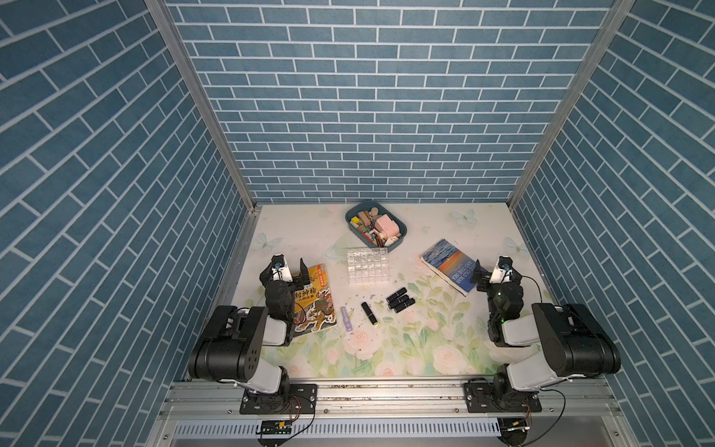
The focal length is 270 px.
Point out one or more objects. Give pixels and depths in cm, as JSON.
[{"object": "black lipstick gold band", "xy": [373, 319], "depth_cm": 89.1}, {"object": "aluminium rail frame", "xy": [329, 400], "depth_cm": 76.3}, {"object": "pink compact in bin", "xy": [384, 224], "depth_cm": 106.8}, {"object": "white vented cable duct", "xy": [219, 429], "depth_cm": 71.0}, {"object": "teal plastic storage bin", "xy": [372, 222], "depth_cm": 111.9}]
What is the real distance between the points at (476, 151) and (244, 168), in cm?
93.0
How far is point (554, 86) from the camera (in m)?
0.881
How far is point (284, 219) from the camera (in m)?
1.186
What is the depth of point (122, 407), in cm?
62.0
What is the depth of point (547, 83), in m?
0.876
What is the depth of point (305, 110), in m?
0.935
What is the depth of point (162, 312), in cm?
74.0
